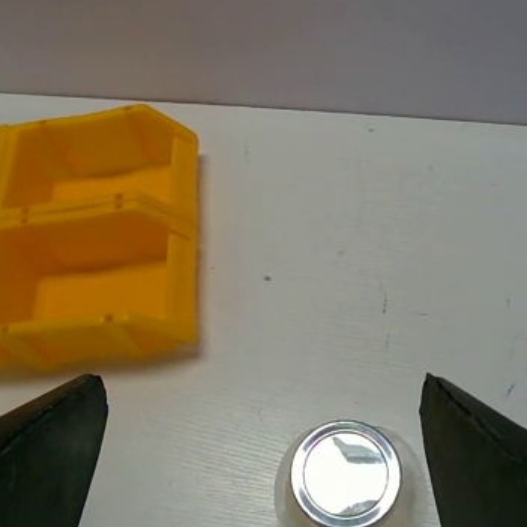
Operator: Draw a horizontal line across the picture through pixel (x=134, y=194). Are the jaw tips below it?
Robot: yes
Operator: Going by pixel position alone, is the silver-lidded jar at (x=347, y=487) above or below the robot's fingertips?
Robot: below
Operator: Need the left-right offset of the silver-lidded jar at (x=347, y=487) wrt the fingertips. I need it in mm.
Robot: right 42 mm
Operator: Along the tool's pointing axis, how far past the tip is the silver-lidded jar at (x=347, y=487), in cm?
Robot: 6.5 cm
